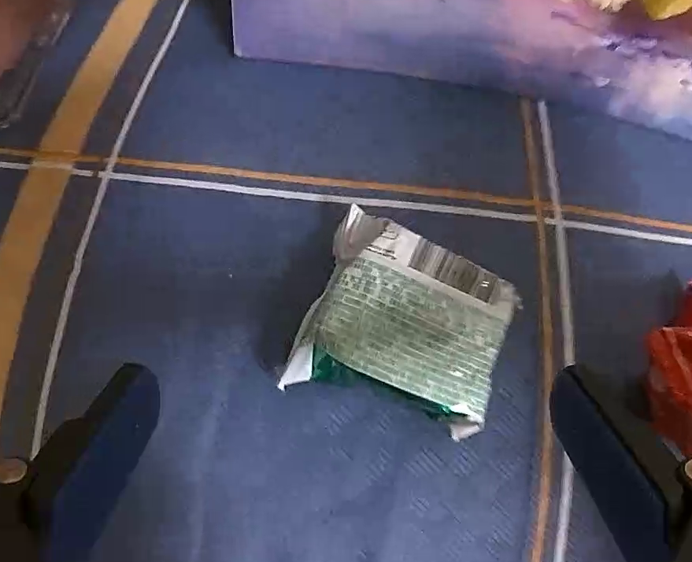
Input: Does the spot at (466, 121) appear deeper in the image than the spot at (541, 434)?
Output: Yep.
Input: Say the depth of the spot at (211, 490).
Output: About 15.4cm.
Input: the depth at the spot at (260, 298)?
Output: About 18.1cm.
Input: How much depth separates the spot at (112, 533) from the spot at (631, 256)?
Output: About 5.3cm.
Input: How far back from the lens is the spot at (316, 331)?
Output: About 15.0cm.
Input: How much is the distance from the spot at (211, 490) to the spot at (466, 121)?
Output: About 19.3cm.
Input: how far is it the spot at (541, 434) to the spot at (260, 298)
Output: About 11.9cm.
